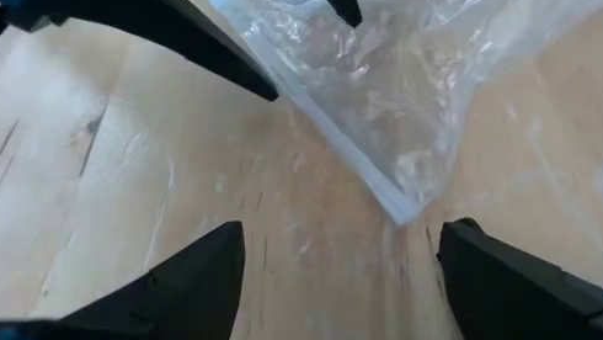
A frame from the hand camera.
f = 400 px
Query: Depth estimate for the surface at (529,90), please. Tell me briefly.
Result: Depth: 12.1 cm.
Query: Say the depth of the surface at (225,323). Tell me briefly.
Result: Maybe 8.7 cm.
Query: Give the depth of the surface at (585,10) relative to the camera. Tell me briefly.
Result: Roughly 13.0 cm from the viewpoint.
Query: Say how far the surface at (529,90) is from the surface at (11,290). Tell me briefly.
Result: Somewhere around 18.4 cm.
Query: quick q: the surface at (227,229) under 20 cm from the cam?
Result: yes
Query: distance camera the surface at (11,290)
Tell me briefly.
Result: Maybe 13.8 cm.
